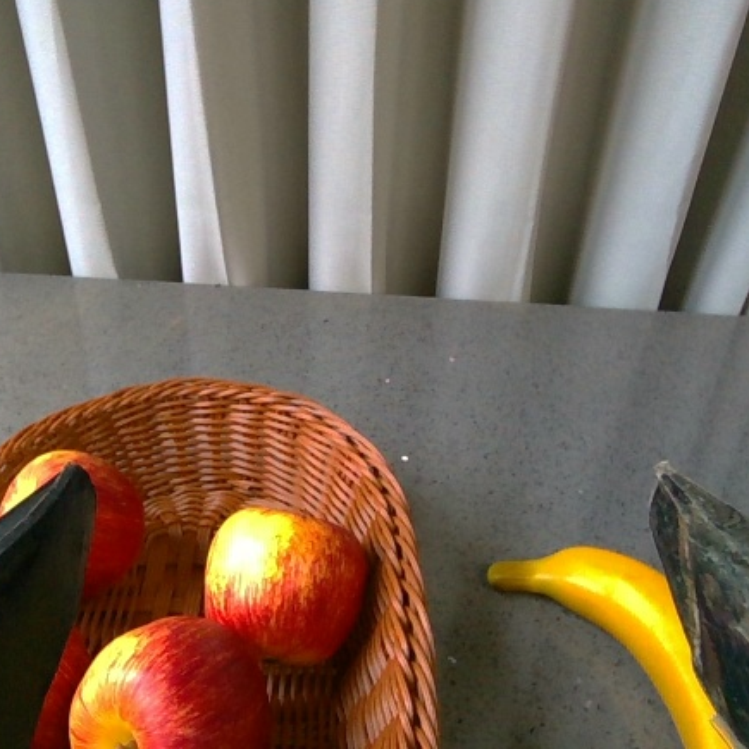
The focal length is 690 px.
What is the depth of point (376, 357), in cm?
59.0
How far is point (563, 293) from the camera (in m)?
0.712
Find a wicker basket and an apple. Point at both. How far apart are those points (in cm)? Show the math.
Wicker basket: pixel (210, 446), depth ≈ 42.9 cm
Apple: pixel (176, 684), depth ≈ 23.7 cm
Difference across the image ≈ 5.7 cm
Depth difference = 42.9 − 23.7 = 19.2 cm
Straight-line distance = √(difference across the image² + depth difference²) = √(5.7² + 19.2²) = 20.0 cm
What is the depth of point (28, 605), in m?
0.081
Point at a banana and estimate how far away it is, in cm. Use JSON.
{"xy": [605, 586], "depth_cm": 35.1}
